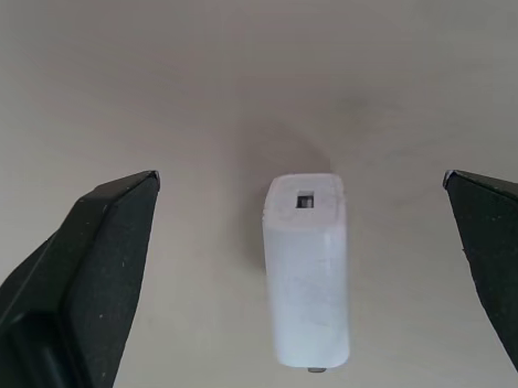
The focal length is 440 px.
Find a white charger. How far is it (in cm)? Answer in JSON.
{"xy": [304, 269], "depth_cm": 12.8}
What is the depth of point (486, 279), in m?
0.086
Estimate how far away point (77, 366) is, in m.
0.063
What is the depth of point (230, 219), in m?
0.152
